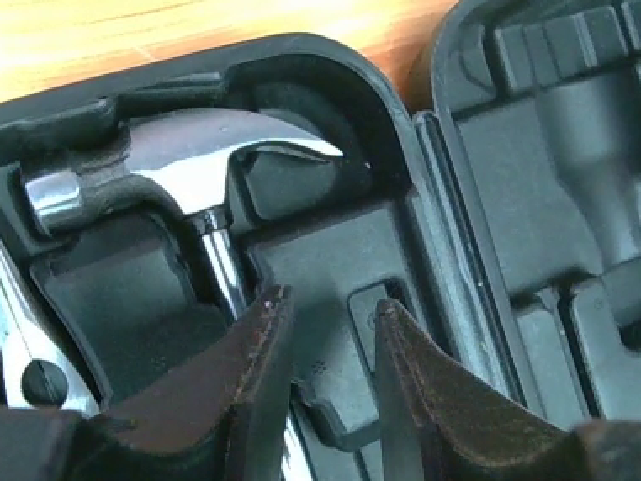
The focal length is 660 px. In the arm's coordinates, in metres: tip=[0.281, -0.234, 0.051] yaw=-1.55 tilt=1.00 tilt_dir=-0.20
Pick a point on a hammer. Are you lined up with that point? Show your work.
Hammer: pixel (169, 162)
Going straight down, the gripper lands at: (312, 307)
Offset right in the image: about -0.036 m
Offset up in the image: about 0.034 m
Image right, in the arm's axes = (cos(yaw), sin(yaw)) = (cos(-1.55), sin(-1.55)) = (0.021, -1.000)
Image up, in the arm's axes = (-sin(yaw), cos(yaw)) = (1.000, 0.021)
Move = offset right * image right + offset up * image up = -0.036 * (0.021, -1.000) + 0.034 * (1.000, 0.021) = (0.033, 0.037) m
New position = tip + move = (0.281, -0.234) + (0.033, 0.037) = (0.314, -0.197) m
Distance to move = sqrt(0.033^2 + 0.037^2) = 0.050 m
Lined up (within 0.02 m)? 0.050 >= 0.02, so no
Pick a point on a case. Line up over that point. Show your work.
Case: pixel (630, 125)
Going straight down, the gripper lands at: (312, 307)
Offset right in the image: about 0.107 m
Offset up in the image: about 0.060 m
Image right, in the arm's axes = (cos(yaw), sin(yaw)) = (cos(-1.55), sin(-1.55)) = (0.021, -1.000)
Image up, in the arm's axes = (-sin(yaw), cos(yaw)) = (1.000, 0.021)
Move = offset right * image right + offset up * image up = 0.107 * (0.021, -1.000) + 0.060 * (1.000, 0.021) = (0.062, -0.106) m
New position = tip + move = (0.281, -0.234) + (0.062, -0.106) = (0.343, -0.340) m
Distance to move = sqrt(0.062^2 + (-0.106)^2) = 0.123 m
Lined up before moving (within 0.02 m)? 0.123 >= 0.02, so no
